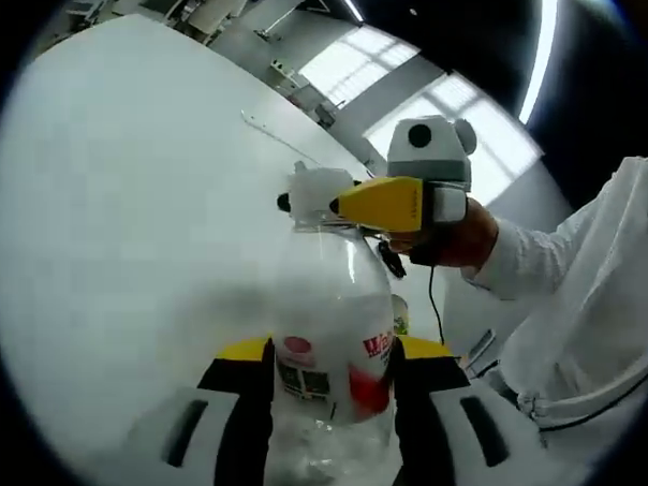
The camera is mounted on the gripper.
Which has more distance from the camera: the white sleeve near (523, 258) or pixel (367, 53)?
=> pixel (367, 53)
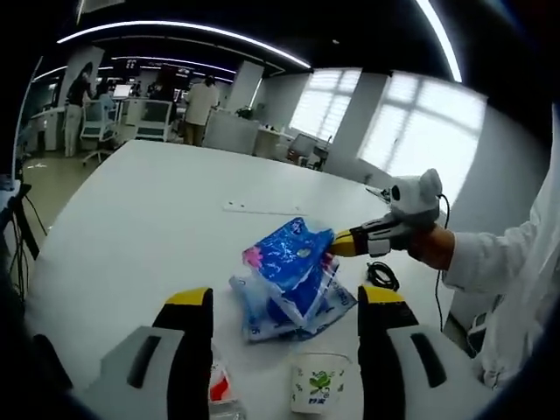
Which has more distance from the camera: pixel (222, 187) or the loose plastic bag near (297, 315)?
=> pixel (222, 187)
